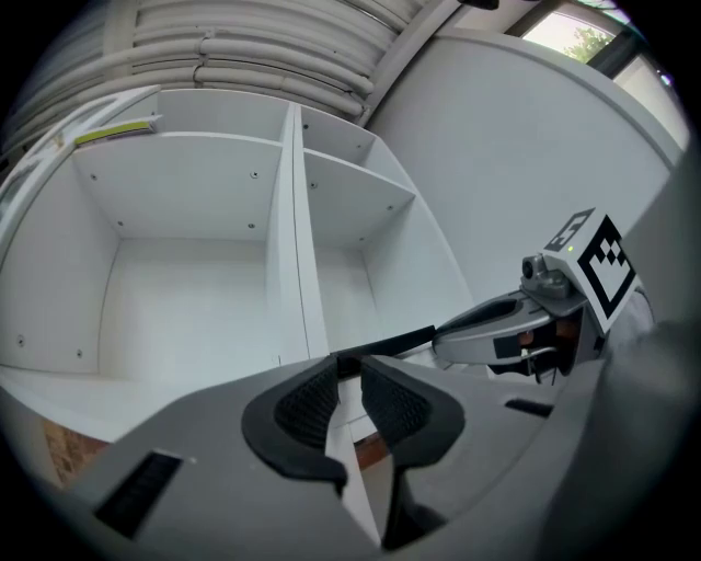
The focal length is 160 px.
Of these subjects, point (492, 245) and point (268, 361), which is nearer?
point (268, 361)

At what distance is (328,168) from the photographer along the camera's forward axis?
0.799 ft

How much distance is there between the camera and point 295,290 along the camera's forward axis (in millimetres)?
121

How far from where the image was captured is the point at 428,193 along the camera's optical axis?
2.225 ft

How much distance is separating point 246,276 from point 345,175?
0.290 m

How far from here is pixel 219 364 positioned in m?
0.243

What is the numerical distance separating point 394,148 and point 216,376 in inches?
49.77

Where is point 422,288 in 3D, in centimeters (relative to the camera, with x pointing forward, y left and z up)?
(33.4, -15.3, -2.1)

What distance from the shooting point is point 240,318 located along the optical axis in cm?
29.4

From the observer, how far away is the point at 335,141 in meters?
0.442

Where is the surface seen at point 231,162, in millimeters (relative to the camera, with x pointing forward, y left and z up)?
(186, 179, 175)

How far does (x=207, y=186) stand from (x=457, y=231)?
30.09 inches

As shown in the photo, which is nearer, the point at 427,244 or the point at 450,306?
the point at 450,306

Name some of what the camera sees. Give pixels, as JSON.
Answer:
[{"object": "yellow strip label", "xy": [110, 132]}, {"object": "white shelf", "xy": [187, 286]}]

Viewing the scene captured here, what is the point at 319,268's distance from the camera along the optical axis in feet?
1.395

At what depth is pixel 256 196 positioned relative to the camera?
0.259 m

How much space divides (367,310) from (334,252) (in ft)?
0.619

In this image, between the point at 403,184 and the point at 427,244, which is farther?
the point at 403,184
